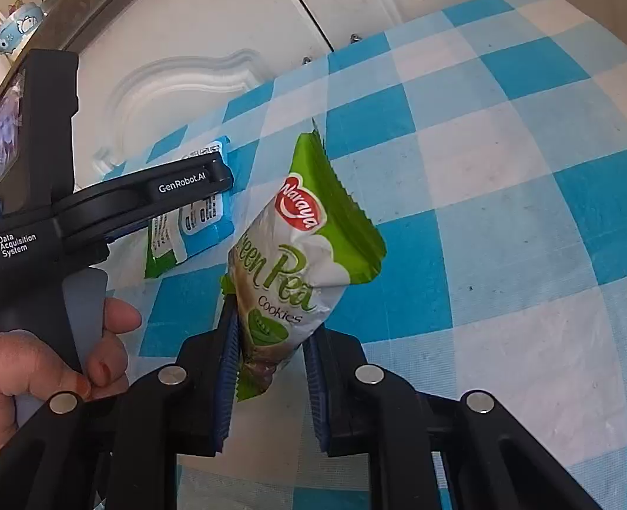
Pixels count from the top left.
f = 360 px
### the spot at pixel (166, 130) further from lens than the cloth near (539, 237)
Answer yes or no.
yes

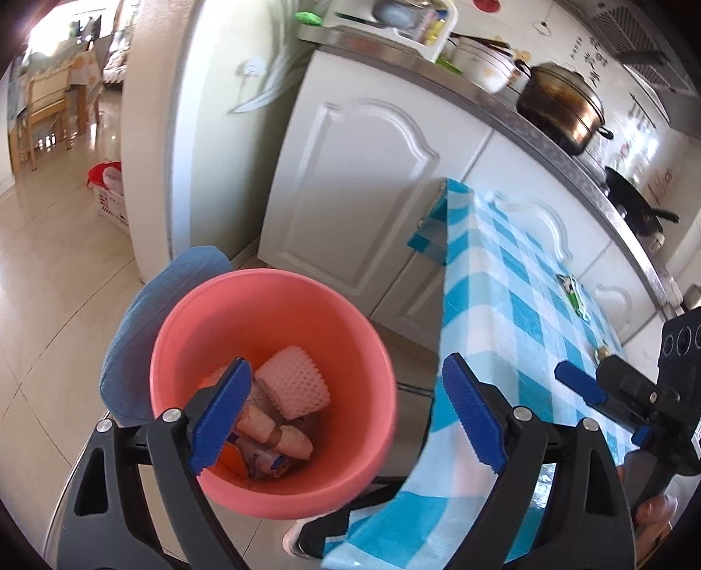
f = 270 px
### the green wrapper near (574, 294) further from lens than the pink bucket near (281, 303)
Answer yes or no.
yes

